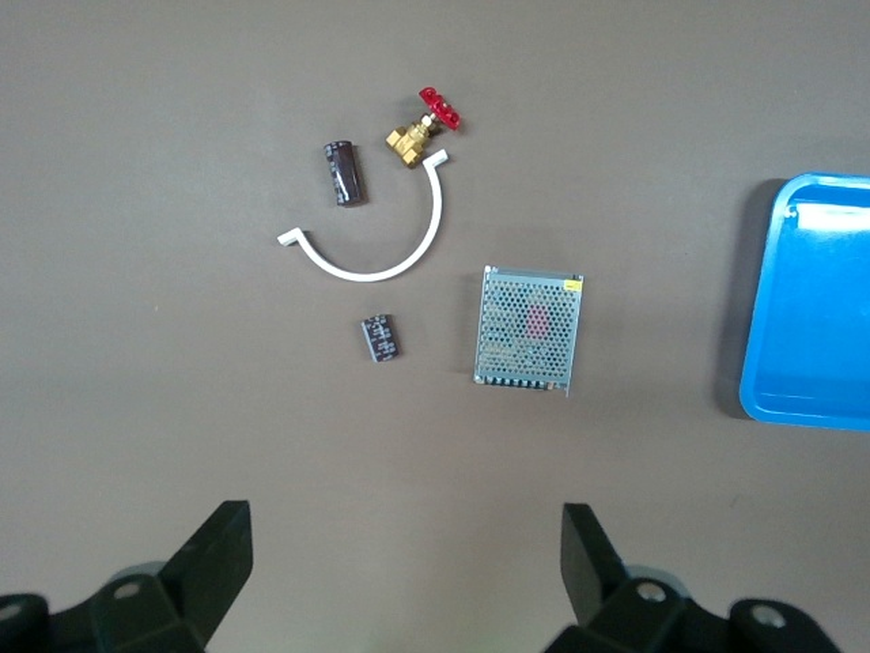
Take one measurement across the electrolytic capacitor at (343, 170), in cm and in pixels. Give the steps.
Actual size ≈ 6.3 cm
Edge pixels: (337, 142), (352, 204)
Size in pixels = √((352 − 337)² + (204 − 142)²) = 64 px
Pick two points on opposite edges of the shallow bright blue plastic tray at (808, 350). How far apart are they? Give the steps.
Actual size ≈ 26.3 cm
Edge pixels: (804, 174), (804, 425)
Size in pixels = 425 − 174 = 251 px
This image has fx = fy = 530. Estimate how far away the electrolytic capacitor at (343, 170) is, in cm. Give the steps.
Distance from the camera = focal length × actual size / size in pixels = 530 × 6.3 / 64 = 52.2 cm
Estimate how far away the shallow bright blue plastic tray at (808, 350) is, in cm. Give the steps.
Distance from the camera = focal length × actual size / size in pixels = 530 × 26.3 / 251 = 55.5 cm
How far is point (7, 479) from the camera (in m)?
0.630
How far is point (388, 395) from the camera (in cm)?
60.4
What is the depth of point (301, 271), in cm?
58.3
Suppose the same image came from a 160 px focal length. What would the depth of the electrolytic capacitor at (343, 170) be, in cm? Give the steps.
Distance from the camera = focal length × actual size / size in pixels = 160 × 6.3 / 64 = 15.8 cm
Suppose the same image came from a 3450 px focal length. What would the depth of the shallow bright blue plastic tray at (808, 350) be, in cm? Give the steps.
Distance from the camera = focal length × actual size / size in pixels = 3450 × 26.3 / 251 = 361.5 cm
